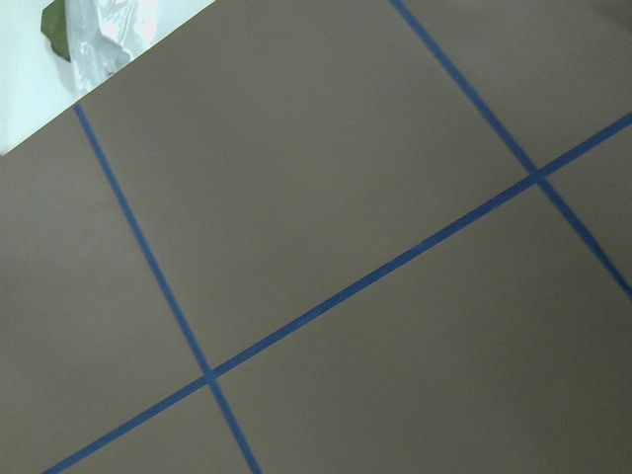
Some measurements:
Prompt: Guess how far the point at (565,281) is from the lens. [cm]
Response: 42.9 cm

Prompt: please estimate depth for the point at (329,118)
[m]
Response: 0.514 m

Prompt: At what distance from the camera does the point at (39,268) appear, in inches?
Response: 22.8 in

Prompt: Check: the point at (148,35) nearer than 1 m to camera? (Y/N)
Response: Y

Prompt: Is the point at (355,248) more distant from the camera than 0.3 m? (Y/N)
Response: Y

